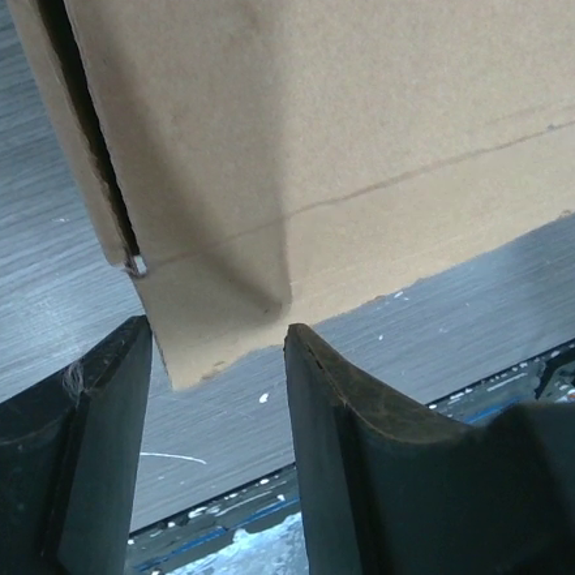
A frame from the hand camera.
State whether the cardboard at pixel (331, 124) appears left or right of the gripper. right
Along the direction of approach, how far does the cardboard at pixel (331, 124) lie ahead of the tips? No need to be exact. 2 cm
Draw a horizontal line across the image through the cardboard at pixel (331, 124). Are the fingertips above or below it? below
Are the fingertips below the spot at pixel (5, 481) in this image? no
